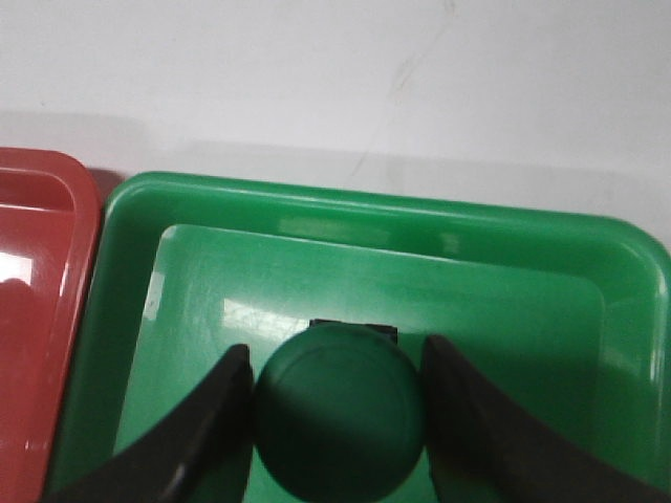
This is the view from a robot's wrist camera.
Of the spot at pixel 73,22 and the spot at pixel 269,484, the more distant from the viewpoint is the spot at pixel 73,22.
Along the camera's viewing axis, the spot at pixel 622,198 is 0.22 m out.
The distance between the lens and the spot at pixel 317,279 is 0.25 m.
